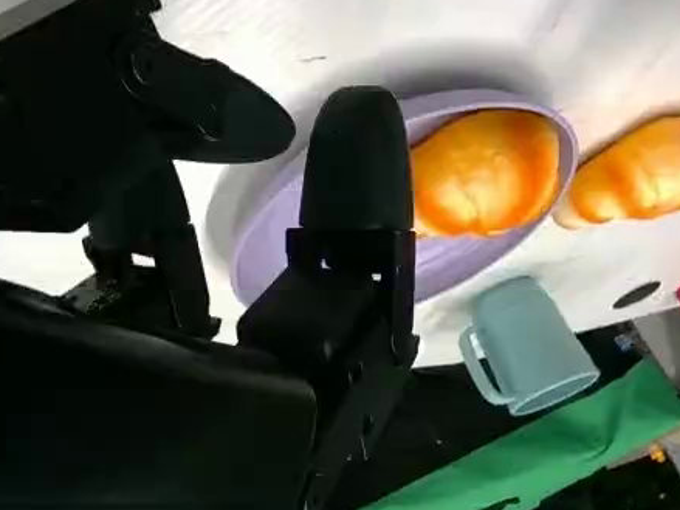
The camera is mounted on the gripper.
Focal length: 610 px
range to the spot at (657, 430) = 107.6 cm
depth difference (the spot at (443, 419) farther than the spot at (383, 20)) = 71.6 cm
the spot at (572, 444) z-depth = 99.6 cm
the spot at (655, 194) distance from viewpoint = 36.6 cm
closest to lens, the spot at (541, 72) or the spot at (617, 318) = The spot at (541, 72)
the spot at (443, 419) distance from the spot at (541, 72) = 74.6 cm
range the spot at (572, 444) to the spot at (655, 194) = 74.3 cm
